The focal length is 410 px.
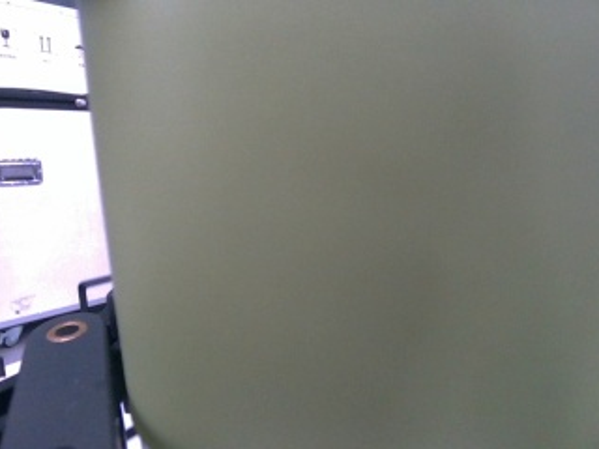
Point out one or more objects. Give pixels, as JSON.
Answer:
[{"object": "green wall", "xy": [386, 225]}]

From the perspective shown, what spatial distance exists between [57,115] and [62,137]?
9.0cm

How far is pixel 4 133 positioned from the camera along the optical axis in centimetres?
150.2

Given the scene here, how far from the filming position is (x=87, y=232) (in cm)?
175.1

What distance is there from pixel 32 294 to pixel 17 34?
101.1cm

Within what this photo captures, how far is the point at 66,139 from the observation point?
165.4 cm

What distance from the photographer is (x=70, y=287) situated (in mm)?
1748

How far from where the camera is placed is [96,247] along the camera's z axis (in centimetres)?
178.5

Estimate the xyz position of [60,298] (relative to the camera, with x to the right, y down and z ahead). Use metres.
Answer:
(-1.028, 0.318, 1.733)

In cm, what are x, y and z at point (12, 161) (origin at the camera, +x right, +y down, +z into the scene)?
(-109.7, -24.0, 153.0)

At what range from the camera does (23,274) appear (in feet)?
5.318

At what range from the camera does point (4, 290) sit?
1.594 m

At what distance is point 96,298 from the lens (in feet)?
1.239

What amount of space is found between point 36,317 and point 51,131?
0.771m
